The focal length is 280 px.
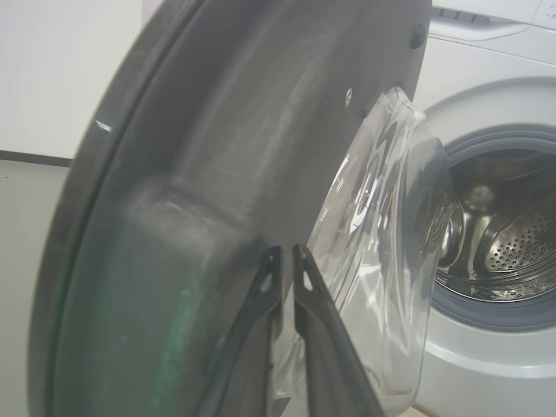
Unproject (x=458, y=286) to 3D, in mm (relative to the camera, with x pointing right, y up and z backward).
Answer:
(321, -138, -479)

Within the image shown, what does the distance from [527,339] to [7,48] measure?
5.103 ft

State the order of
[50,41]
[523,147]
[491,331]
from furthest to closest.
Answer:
[50,41] > [491,331] > [523,147]

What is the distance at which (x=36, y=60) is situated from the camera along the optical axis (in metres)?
0.919

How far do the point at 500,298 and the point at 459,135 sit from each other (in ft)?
0.921

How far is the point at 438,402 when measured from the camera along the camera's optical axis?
505 mm

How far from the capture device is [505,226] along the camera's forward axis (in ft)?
1.386

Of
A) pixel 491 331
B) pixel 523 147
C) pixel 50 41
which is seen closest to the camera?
pixel 523 147

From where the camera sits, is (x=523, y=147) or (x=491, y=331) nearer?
(x=523, y=147)

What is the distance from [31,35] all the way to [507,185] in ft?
4.237

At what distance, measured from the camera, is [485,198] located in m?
0.425

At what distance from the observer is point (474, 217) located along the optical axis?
17.33 inches

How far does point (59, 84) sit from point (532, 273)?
4.222 feet

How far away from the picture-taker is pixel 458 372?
472 mm

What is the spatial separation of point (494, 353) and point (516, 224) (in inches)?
8.99

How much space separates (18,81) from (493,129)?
132.8cm

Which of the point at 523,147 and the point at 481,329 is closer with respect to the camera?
the point at 523,147

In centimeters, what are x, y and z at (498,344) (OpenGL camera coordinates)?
(37.6, -23.3, -44.6)

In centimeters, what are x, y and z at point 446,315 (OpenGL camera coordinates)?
(30.2, -19.2, -48.2)

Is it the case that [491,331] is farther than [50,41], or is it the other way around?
[50,41]

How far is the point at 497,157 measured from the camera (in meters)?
0.396

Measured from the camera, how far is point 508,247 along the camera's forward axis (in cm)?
42.7

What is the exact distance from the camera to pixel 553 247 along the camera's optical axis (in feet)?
1.274
